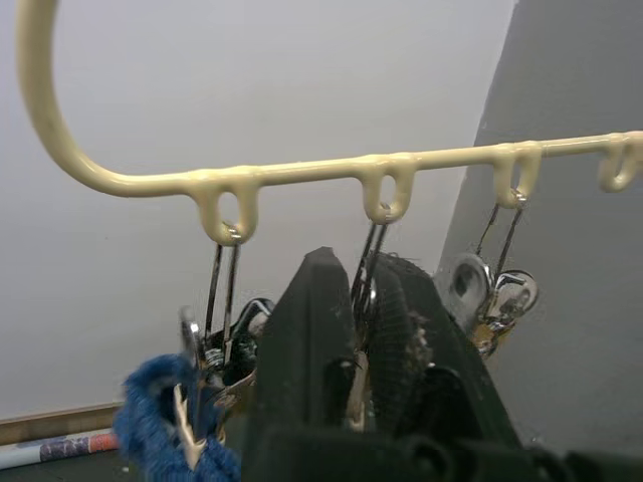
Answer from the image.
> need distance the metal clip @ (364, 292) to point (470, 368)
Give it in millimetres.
Roughly 31 millimetres.
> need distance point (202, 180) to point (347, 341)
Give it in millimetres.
Roughly 45 millimetres.
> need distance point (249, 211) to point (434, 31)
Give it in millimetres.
Roughly 783 millimetres.
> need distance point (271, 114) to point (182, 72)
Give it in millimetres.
Roughly 160 millimetres.
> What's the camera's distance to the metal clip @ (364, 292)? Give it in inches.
3.6 inches or so.
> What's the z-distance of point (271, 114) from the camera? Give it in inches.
It's about 28.0 inches away.
